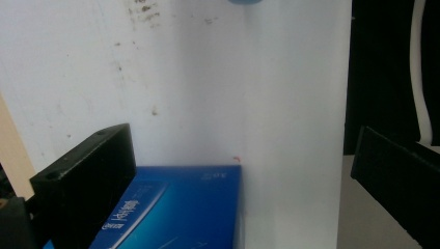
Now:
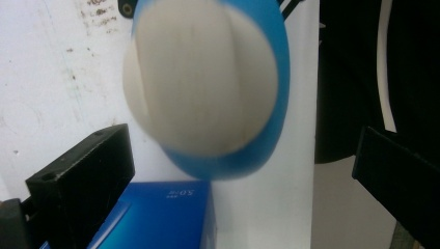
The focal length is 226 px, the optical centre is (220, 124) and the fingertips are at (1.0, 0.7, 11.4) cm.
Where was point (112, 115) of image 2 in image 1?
[152, 103]
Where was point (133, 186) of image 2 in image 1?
[168, 169]
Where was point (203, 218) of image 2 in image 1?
[236, 205]
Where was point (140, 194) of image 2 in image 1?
[175, 176]
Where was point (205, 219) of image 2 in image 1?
[238, 206]
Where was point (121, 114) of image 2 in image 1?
[160, 102]
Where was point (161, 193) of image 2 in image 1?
[195, 176]
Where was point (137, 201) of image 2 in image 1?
[174, 182]
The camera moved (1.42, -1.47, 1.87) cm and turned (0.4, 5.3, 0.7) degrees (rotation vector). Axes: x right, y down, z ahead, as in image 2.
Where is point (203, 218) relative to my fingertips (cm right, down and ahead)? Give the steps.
Match in image 1: (236, 205)
Lens distortion: small
With the camera's turn undone = (236, 205) rotated by (-0.4, -5.3, -0.7) degrees = (216, 207)
Disparity in x = 216 − 203 = 13 px
Pixels from centre = 216 − 220 = -4 px
Depth = (focal length × move right − pixels from centre × move ahead) ÷ disparity = (226 × 1.42 − (-4) × 1.87) ÷ 13 = (320.92 − (-7.48)) ÷ 13 = 328.4 ÷ 13 = 25.3 cm
Right of the camera = (x − centre x) × depth ÷ focal length = (203 − 220) × 25.3 ÷ 226 = -1.9 cm
Down from the camera = (y − centre y) × depth ÷ focal length = (218 − 124) × 25.3 ÷ 226 = 10.5 cm
From the fingertips = (right, down, depth) − fingertips = (-1.9, 10.5, 25.3) − (1.0, 0.7, 11.4) = (-2.9, 9.8, 13.9) cm
Between the fingers? no
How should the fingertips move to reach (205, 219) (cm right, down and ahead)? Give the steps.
Match in image 1: (238, 206)
Lens distortion: small
With the camera's turn undone = (238, 206) rotated by (-0.4, -5.3, -0.7) degrees = (218, 207)
Disparity in x = 218 − 205 = 13 px
Pixels from centre = 218 − 220 = -2 px
Depth = (focal length × move right − pixels from centre × move ahead) ÷ disparity = (226 × 1.42 − (-2) × 1.87) ÷ 13 = (320.92 − (-3.74)) ÷ 13 = 324.66 ÷ 13 = 25.0 cm
Right of the camera = (x − centre x) × depth ÷ focal length = (205 − 220) × 25.0 ÷ 226 = -1.7 cm
Down from the camera = (y − centre y) × depth ÷ focal length = (219 − 124) × 25.0 ÷ 226 = 10.5 cm
From the fingertips = (right, down, depth) − fingertips = (-1.7, 10.5, 25.0) − (1.0, 0.7, 11.4) = (-2.7, 9.8, 13.6) cm
Between the fingers? no
